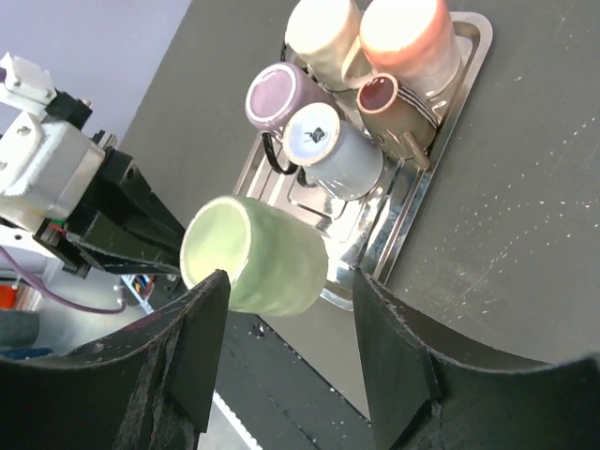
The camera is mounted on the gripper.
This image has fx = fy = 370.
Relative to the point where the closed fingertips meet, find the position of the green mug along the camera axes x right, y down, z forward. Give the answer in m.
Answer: -0.015, -0.001, 0.103
